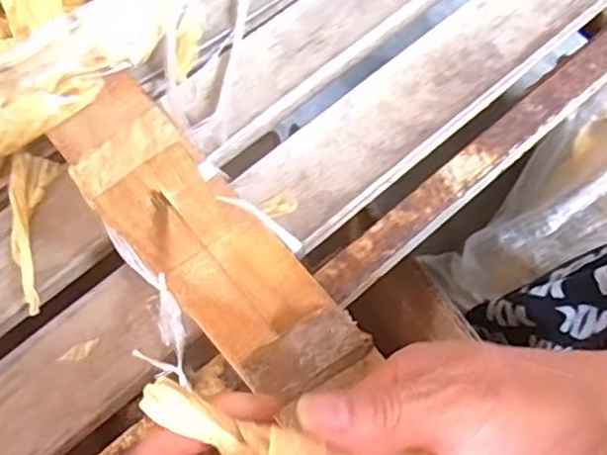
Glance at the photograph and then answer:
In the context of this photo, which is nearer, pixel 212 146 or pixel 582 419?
pixel 582 419

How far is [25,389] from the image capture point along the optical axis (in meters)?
0.334

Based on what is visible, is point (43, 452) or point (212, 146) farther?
point (212, 146)

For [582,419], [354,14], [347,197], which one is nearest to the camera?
[582,419]

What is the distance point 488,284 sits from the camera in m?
0.643

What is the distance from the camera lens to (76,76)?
0.352m

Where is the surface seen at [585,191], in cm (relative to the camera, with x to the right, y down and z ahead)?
(26.4, -3.4, 60.3)

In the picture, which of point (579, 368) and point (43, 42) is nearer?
point (579, 368)

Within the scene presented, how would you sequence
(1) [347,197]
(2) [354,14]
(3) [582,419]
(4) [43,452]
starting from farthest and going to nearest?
(2) [354,14]
(1) [347,197]
(4) [43,452]
(3) [582,419]

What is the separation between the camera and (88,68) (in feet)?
1.158

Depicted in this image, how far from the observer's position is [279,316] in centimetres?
32.1

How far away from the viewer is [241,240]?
1.093 feet

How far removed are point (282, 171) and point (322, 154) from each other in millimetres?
26

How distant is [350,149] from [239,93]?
77mm

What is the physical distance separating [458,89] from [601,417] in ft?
0.743

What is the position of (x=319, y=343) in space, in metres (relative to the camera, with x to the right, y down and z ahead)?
(0.008, 0.055, 0.302)

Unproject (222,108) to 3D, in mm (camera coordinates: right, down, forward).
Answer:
(-49, -72, 390)

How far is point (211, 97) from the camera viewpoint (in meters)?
0.395

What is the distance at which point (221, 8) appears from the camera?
16.37 inches

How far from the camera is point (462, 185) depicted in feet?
1.219

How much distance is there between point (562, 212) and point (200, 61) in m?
0.382

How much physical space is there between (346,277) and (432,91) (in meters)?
0.129

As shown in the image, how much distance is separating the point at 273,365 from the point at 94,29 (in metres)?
0.204
